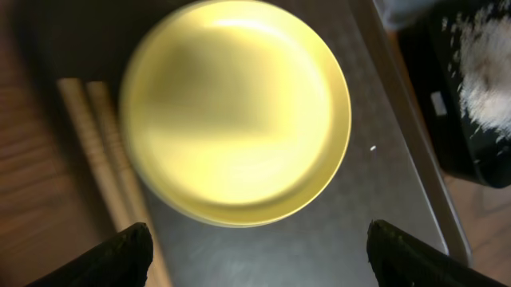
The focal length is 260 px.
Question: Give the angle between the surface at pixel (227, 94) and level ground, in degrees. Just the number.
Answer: 1

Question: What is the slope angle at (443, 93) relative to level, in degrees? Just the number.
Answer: 84

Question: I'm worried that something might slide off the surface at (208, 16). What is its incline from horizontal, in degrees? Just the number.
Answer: 33

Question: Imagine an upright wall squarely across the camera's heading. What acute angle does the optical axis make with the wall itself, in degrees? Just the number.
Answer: 12

